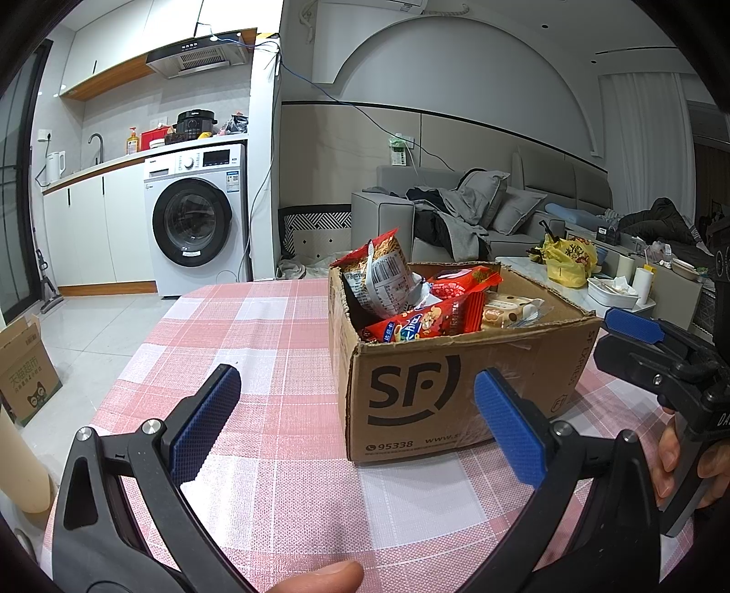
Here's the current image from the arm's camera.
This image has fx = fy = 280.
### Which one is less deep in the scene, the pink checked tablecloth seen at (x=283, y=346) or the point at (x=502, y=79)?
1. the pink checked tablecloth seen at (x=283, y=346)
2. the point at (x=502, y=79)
1

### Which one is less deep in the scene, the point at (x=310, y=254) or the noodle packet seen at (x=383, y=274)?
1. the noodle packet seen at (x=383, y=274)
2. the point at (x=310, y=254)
1

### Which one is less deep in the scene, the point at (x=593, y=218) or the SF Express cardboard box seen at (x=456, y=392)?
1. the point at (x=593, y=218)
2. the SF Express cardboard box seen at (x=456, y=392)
2

